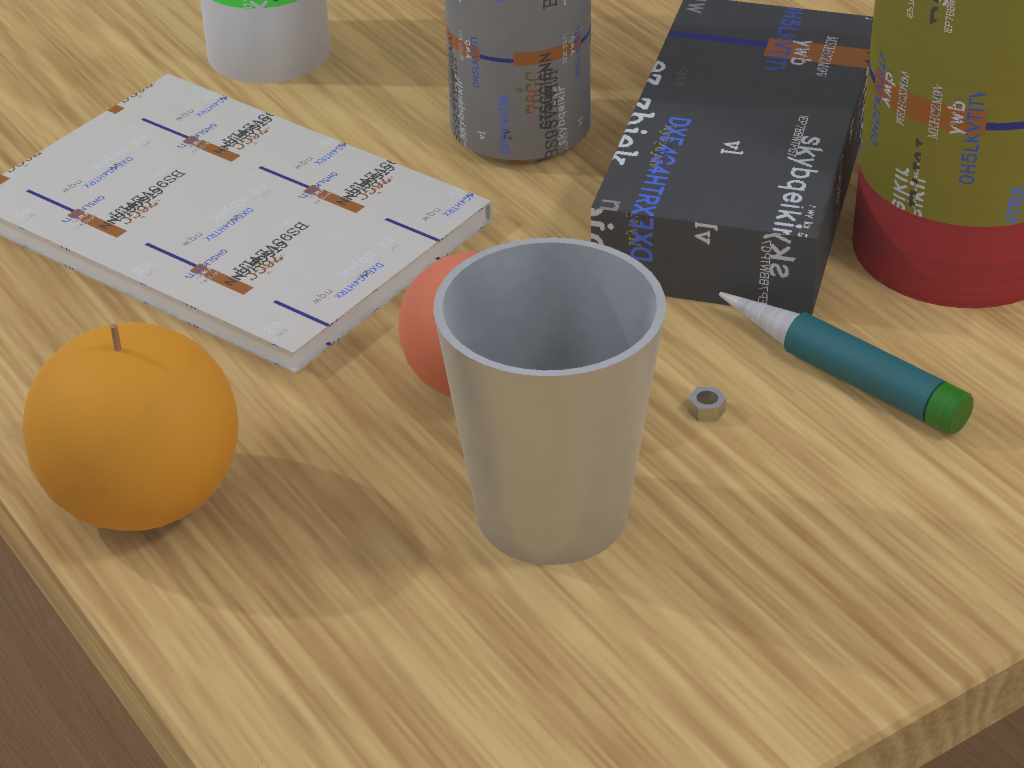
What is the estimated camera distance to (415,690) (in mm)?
697

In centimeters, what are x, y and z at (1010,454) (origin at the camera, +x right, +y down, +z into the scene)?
(18.5, 2.6, 78.3)

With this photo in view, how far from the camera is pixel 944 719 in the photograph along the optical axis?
2.282ft

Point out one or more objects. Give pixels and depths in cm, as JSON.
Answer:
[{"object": "nut", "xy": [707, 404], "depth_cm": 81.0}, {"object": "marker", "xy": [862, 365], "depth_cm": 80.4}]

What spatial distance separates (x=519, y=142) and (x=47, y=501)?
27.8cm

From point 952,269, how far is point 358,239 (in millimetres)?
244

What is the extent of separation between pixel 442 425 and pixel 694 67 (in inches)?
8.95

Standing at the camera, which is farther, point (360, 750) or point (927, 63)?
point (927, 63)

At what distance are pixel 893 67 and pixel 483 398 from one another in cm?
23.3

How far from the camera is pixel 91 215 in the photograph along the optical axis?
0.902 m

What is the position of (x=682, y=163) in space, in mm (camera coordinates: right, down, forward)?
(70, -91, 870)

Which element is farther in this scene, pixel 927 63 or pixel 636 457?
pixel 927 63

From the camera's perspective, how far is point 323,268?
86.7cm

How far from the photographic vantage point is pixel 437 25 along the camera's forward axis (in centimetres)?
104.6

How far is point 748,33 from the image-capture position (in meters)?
0.953

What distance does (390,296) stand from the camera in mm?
867

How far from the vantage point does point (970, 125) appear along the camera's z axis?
80.2cm
